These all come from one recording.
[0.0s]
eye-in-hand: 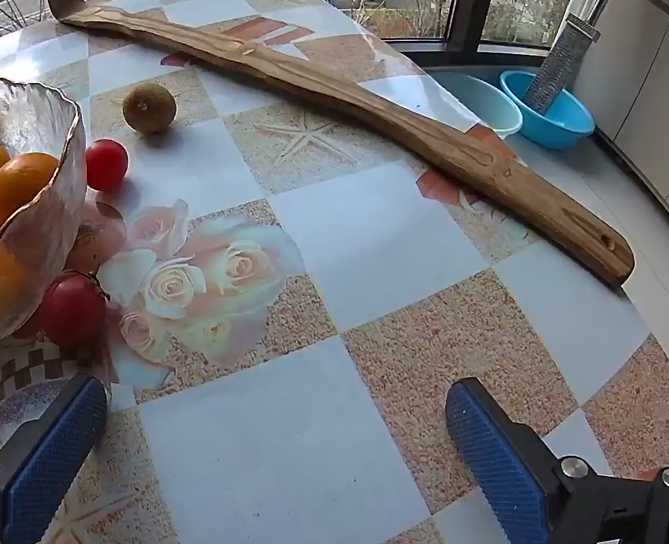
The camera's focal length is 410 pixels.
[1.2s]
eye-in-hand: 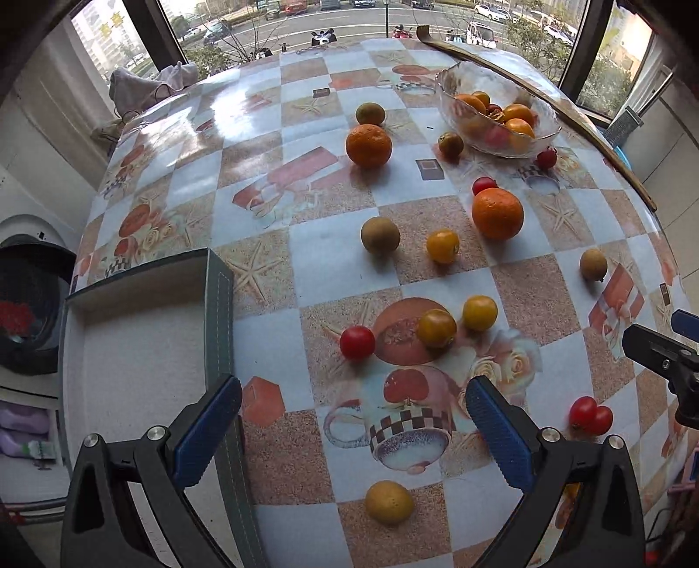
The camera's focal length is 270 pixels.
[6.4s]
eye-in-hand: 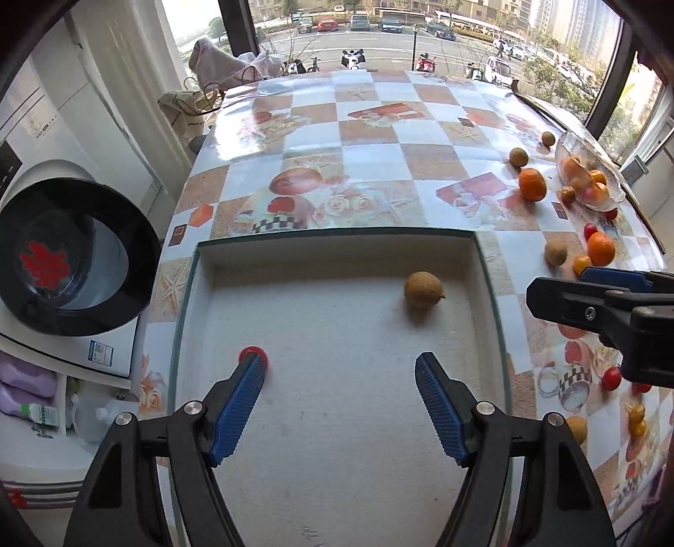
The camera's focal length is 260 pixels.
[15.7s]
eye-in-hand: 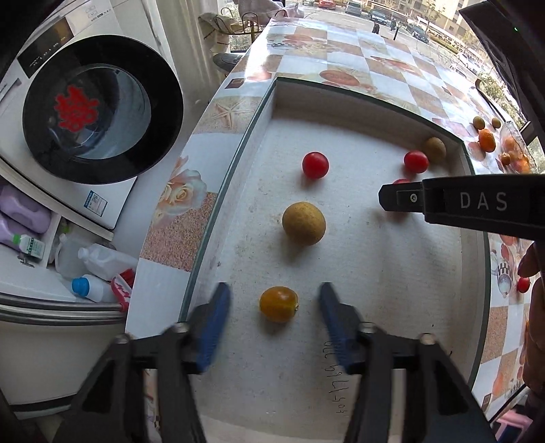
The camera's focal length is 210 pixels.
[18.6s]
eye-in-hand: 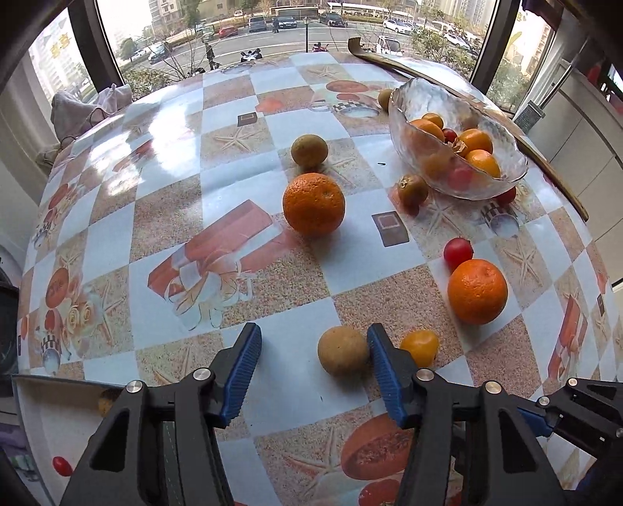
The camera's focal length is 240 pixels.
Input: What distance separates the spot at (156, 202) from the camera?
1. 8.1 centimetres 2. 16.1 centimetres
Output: 2. 16.1 centimetres
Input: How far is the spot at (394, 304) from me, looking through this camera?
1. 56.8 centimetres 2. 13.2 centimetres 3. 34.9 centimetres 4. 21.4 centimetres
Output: 2. 13.2 centimetres
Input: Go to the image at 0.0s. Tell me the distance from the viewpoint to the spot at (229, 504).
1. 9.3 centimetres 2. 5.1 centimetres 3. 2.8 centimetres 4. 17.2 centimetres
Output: 1. 9.3 centimetres
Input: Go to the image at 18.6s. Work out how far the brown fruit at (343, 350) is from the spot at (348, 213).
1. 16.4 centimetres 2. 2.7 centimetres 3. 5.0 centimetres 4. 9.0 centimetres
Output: 4. 9.0 centimetres
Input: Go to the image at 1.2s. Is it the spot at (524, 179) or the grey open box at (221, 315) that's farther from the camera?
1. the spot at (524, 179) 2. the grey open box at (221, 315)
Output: 1. the spot at (524, 179)
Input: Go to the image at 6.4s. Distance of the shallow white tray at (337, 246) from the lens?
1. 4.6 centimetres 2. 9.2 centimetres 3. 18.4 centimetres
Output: 3. 18.4 centimetres
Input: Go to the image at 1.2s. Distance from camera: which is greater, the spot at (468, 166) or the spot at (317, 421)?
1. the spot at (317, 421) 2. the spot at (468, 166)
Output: 2. the spot at (468, 166)
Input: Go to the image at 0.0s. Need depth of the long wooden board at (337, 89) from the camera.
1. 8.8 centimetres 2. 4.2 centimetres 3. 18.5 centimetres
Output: 3. 18.5 centimetres
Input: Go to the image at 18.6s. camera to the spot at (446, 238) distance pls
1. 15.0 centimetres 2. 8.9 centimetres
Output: 1. 15.0 centimetres
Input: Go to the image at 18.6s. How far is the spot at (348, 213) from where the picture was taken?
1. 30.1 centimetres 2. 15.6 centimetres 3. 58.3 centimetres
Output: 2. 15.6 centimetres
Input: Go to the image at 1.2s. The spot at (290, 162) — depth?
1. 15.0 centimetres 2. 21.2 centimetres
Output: 2. 21.2 centimetres
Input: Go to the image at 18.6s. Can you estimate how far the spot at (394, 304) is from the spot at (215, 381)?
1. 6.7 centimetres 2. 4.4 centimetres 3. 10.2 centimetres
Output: 3. 10.2 centimetres
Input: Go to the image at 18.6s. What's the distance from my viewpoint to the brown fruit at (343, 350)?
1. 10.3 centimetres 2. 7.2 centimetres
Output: 1. 10.3 centimetres
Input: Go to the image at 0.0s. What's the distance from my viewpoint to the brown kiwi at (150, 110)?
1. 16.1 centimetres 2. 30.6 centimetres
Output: 1. 16.1 centimetres
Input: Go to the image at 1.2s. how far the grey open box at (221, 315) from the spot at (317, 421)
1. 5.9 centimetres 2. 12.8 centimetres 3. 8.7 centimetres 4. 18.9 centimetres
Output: 3. 8.7 centimetres
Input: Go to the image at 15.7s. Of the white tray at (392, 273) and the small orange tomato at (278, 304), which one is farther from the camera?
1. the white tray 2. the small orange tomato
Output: 1. the white tray
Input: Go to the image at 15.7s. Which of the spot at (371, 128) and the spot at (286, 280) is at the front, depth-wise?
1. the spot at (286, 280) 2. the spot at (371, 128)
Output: 1. the spot at (286, 280)
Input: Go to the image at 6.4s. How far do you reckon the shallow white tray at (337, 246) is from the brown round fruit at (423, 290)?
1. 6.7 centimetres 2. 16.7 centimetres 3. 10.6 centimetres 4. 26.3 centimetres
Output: 1. 6.7 centimetres
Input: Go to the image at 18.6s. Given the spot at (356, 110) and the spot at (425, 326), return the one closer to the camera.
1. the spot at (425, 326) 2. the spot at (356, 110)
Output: 1. the spot at (425, 326)
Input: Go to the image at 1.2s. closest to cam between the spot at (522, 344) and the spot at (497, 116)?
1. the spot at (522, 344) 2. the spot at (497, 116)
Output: 1. the spot at (522, 344)
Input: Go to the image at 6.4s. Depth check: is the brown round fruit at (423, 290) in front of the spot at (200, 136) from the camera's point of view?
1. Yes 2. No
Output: 1. Yes
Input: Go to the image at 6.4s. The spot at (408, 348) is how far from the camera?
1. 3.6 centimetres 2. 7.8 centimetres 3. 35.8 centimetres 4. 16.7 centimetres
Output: 4. 16.7 centimetres
